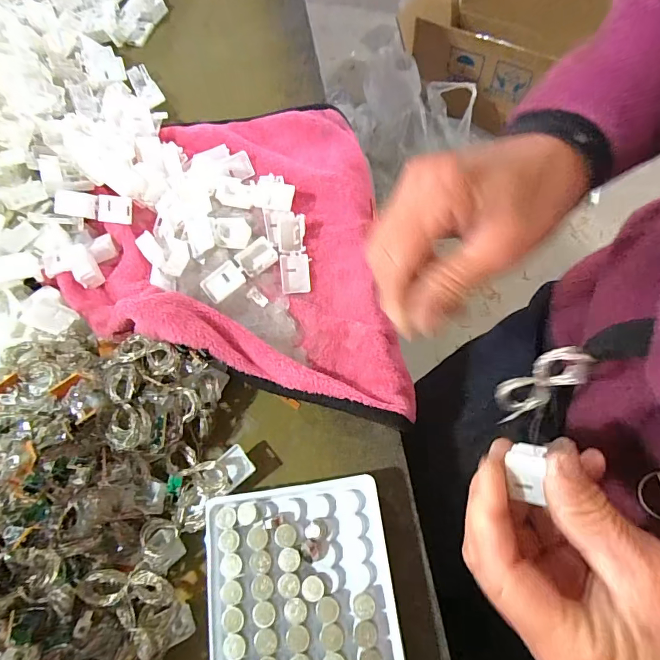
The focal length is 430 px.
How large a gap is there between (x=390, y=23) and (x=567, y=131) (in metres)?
1.480

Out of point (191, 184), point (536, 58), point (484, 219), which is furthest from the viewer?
point (536, 58)

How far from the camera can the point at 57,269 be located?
0.281m

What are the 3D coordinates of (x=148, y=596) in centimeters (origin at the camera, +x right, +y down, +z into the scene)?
(-9.3, 13.6, 21.7)

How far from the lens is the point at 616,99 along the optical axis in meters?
0.213

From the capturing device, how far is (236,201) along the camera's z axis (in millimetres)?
317

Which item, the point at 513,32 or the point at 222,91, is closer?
the point at 222,91

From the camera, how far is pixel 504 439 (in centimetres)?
21.8

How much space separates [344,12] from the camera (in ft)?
4.566

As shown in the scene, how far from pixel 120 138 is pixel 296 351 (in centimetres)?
21.4

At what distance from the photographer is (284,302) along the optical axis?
288mm

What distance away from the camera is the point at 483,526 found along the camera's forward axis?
0.621ft

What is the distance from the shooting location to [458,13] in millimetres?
1065

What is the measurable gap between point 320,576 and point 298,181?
10.28 inches

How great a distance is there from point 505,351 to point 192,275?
0.824ft

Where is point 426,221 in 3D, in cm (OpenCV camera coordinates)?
(4.8, -5.4, 21.2)

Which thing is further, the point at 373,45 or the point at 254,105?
the point at 373,45

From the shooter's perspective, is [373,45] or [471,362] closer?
[471,362]

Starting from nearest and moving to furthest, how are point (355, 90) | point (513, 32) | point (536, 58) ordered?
point (536, 58) → point (513, 32) → point (355, 90)

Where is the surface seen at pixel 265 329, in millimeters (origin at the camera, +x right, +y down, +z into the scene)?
(-43, -1, 281)

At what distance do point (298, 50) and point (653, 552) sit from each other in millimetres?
433

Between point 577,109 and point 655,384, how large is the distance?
148 millimetres

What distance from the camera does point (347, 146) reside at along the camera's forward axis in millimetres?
340
